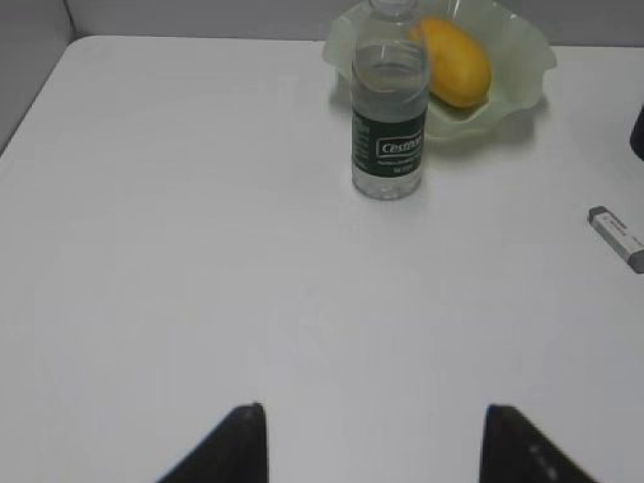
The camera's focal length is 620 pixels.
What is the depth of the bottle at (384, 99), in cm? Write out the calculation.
Real size: about 5.5 cm
Endpoints: (352, 99), (427, 99)
Size in pixels = 427 - 352 = 75 px
Depth = focal length * real size / size in pixels = 620 * 5.5 / 75 = 45.5 cm
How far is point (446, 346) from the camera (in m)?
0.422
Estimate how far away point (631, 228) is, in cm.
50.4
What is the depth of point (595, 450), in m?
0.374
